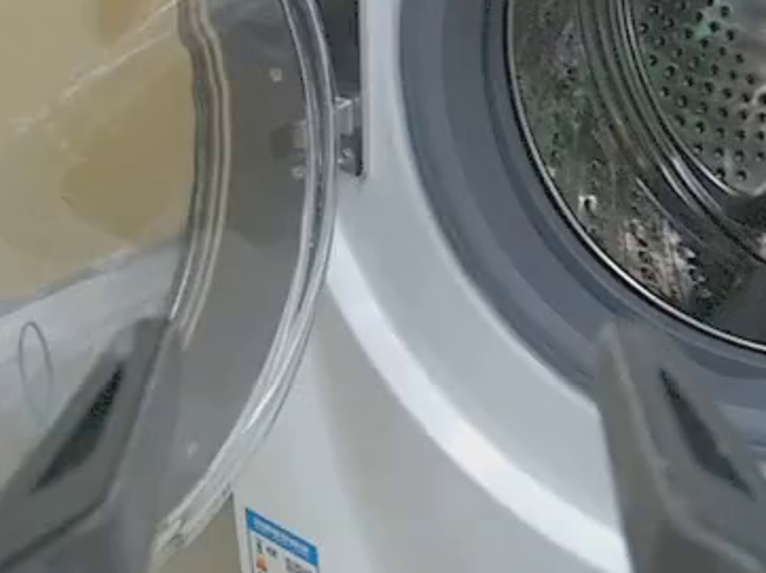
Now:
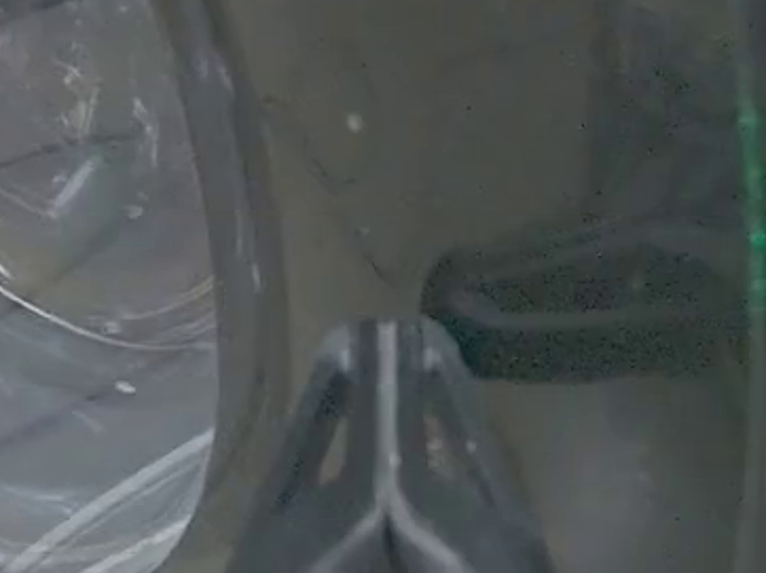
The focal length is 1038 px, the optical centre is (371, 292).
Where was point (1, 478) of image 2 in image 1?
out of view
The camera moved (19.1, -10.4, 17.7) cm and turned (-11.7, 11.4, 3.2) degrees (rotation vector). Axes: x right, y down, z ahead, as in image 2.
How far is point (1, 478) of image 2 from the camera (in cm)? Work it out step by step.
In image 1: out of view, so can't triangulate
Depth by eye ≈ 29.3 cm
